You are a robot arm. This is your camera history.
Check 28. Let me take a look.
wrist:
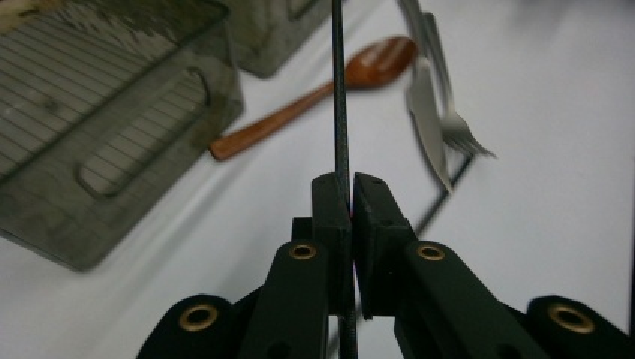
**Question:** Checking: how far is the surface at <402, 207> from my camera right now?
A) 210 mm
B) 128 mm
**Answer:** A)

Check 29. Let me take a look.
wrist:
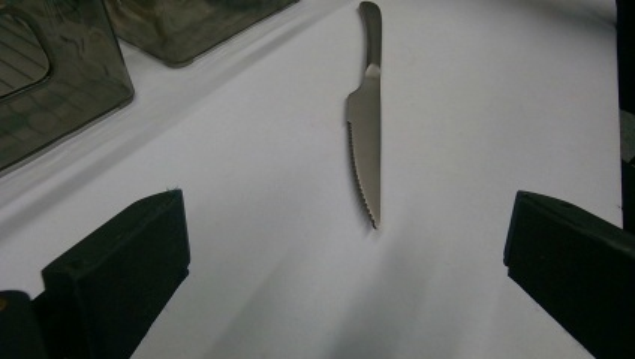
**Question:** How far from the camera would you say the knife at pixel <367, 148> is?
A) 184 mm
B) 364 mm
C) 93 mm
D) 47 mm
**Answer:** A)

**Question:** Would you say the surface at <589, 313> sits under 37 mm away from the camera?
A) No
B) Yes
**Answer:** A)

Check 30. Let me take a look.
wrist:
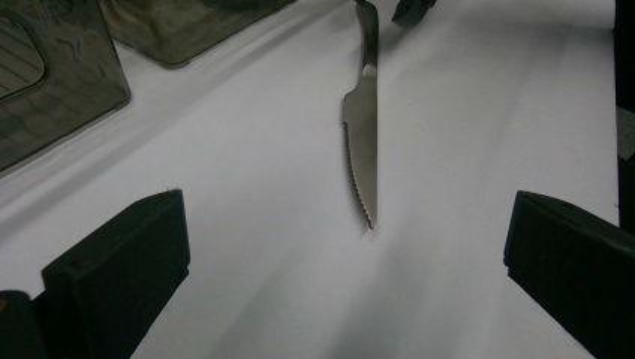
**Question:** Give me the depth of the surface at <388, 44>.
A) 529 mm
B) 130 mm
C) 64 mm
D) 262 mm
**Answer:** D)

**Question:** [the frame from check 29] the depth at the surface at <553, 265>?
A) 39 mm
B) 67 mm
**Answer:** B)

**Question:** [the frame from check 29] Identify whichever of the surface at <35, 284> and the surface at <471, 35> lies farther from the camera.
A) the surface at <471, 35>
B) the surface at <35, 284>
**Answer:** A)

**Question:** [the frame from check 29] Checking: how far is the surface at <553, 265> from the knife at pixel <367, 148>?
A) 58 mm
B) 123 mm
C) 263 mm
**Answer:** B)

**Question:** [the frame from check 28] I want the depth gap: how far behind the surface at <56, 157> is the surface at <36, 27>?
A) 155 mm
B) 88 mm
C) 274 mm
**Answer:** A)

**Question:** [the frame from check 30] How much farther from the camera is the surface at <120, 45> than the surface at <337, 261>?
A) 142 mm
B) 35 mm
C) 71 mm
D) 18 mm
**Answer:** C)

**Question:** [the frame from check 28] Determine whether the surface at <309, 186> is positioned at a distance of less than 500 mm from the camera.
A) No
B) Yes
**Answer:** B)

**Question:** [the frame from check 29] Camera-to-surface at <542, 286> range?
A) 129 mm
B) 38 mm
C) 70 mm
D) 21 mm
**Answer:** C)

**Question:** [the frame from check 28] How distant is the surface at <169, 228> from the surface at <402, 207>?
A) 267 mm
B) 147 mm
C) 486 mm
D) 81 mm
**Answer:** B)

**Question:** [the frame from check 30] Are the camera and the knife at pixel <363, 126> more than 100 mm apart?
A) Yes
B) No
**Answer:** A)

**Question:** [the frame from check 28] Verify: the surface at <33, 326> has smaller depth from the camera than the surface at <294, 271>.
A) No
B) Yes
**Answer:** A)

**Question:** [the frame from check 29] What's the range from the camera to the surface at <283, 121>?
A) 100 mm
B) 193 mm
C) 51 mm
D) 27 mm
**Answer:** B)

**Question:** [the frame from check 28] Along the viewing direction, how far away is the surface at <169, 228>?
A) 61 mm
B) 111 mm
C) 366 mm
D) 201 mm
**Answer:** D)

